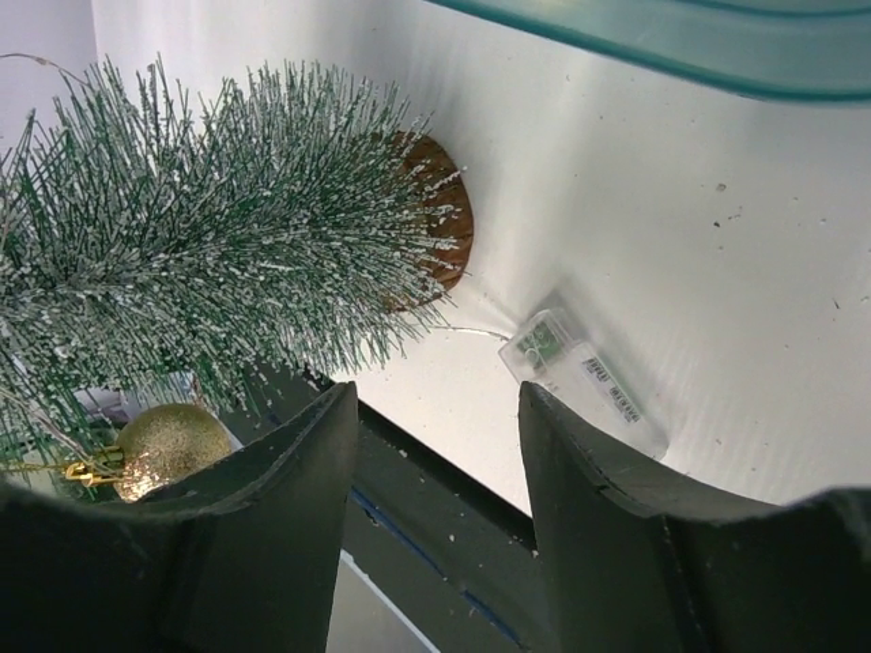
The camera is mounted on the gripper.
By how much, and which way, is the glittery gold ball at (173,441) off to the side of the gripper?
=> Roughly 0.087 meters to the left for the glittery gold ball at (173,441).
